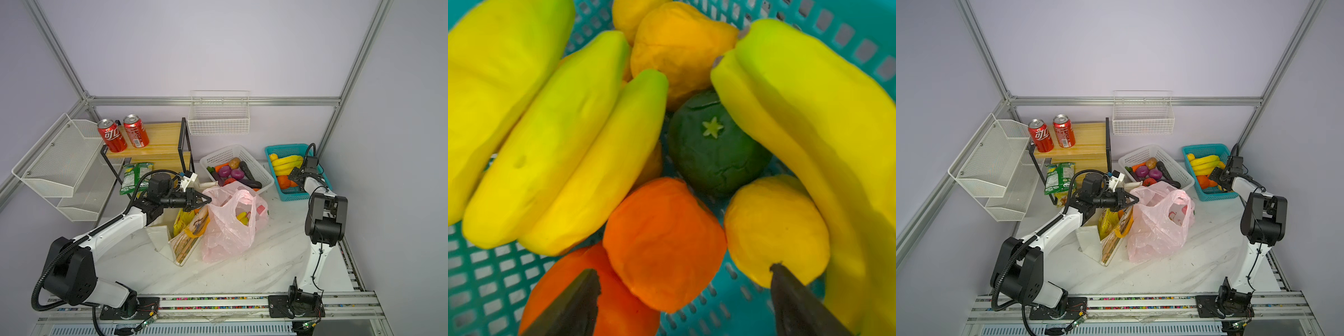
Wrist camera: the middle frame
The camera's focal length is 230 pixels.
distance camera to the top orange located at (x=664, y=243): 11.8 cm
line length the top orange located at (x=664, y=243) to the surface at (x=886, y=326): 9.7 cm
the surface at (x=734, y=156) camera distance: 12.5 cm
the surface at (x=886, y=326) depth (from camera): 9.6 cm
